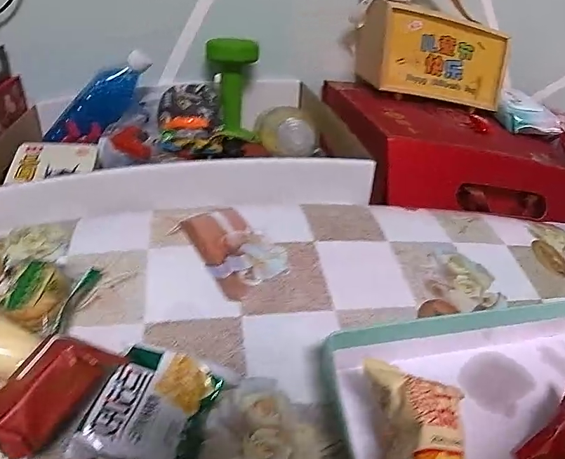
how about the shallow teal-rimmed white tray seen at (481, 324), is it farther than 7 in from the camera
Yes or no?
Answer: yes
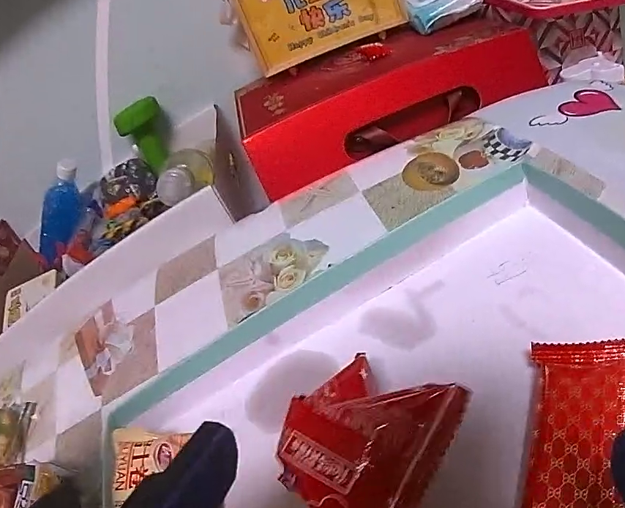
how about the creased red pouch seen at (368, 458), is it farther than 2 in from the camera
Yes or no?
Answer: yes
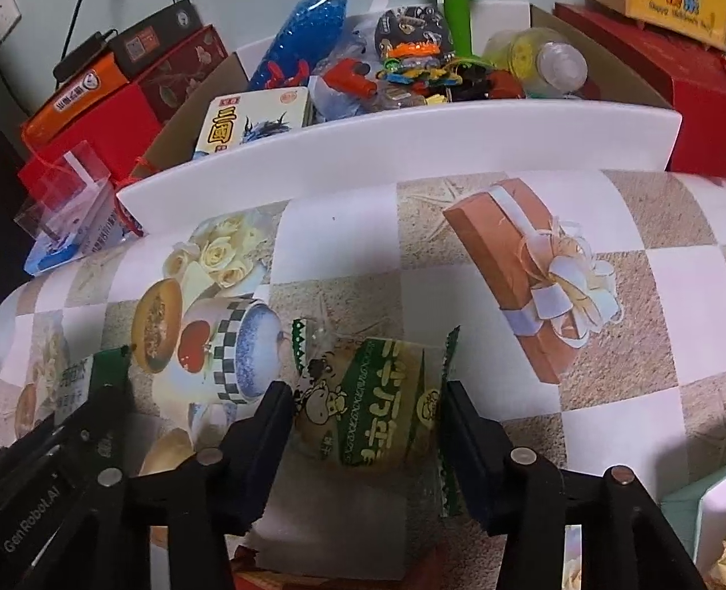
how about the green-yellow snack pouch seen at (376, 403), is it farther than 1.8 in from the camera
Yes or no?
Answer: yes
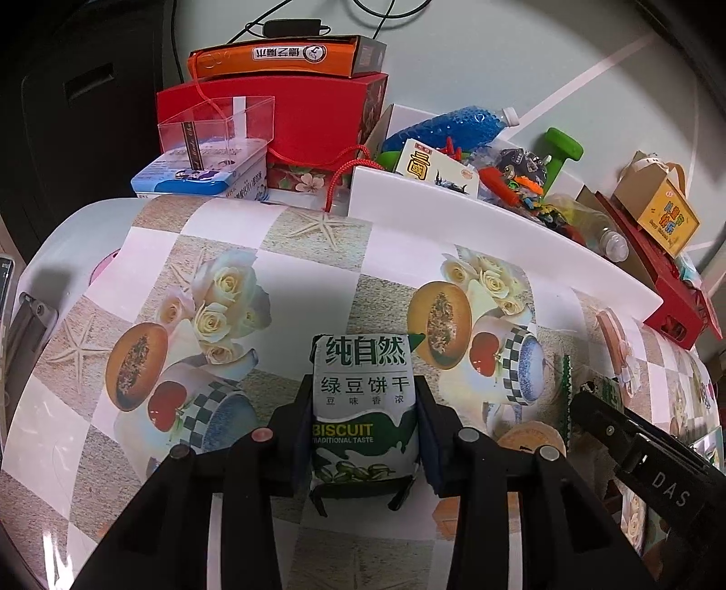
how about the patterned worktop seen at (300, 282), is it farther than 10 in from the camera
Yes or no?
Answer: no
